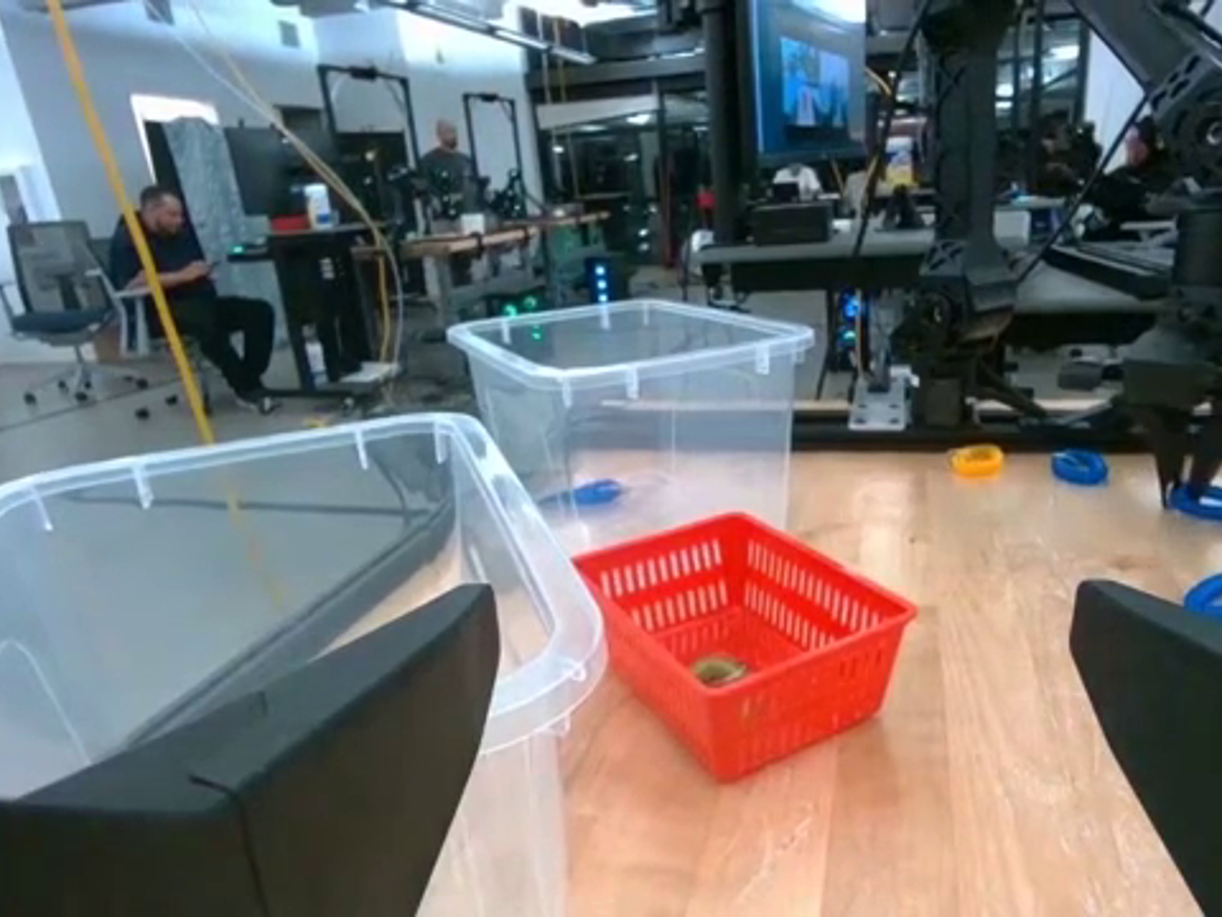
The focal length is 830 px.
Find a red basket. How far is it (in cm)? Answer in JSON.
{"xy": [714, 587], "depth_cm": 46.1}
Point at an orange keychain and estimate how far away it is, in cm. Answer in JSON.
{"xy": [981, 459], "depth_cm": 66.8}
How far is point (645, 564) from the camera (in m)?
0.44
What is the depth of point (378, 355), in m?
3.61
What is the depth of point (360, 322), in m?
3.56
